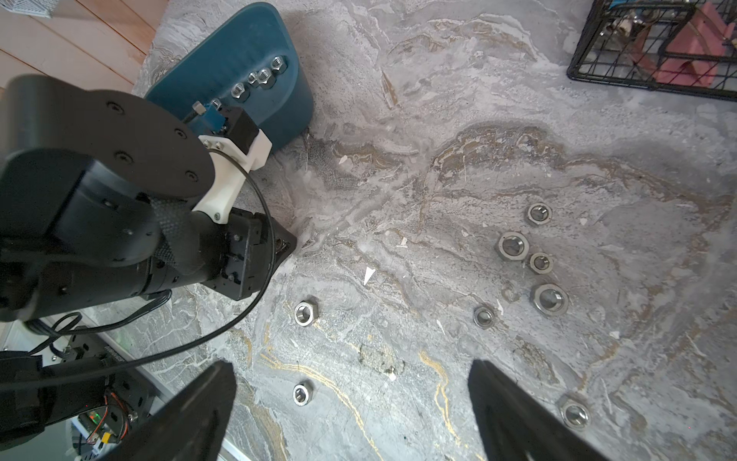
> Looking down from my wrist, is the dark teal storage box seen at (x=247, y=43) off to my left? True or false?
true
> if the hand moves 20 in straight ahead, does it still fall short of the dark teal storage box
True or false?
false
